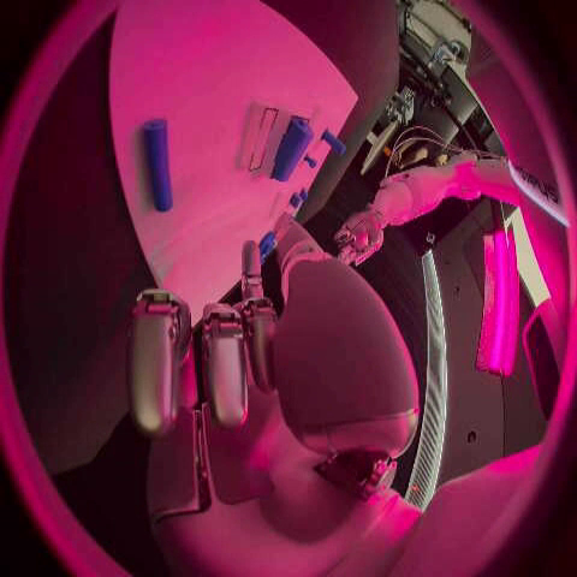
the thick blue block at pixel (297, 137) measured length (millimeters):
62
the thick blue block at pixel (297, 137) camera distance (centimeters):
13.8
